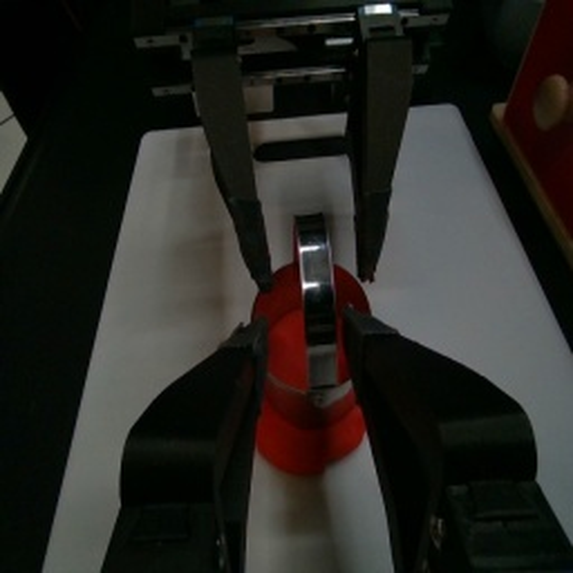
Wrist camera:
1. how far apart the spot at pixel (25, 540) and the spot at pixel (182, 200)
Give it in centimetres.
Approximately 16.6 cm.
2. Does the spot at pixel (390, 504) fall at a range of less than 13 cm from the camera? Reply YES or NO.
YES.
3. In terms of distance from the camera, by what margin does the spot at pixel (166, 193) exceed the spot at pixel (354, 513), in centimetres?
Approximately 10.4 cm.
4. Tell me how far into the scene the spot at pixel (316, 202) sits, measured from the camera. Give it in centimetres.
Approximately 24.2 cm.
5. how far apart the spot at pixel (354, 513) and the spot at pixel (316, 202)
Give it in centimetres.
Approximately 14.9 cm.
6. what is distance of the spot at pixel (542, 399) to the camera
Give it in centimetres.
Approximately 16.8 cm.
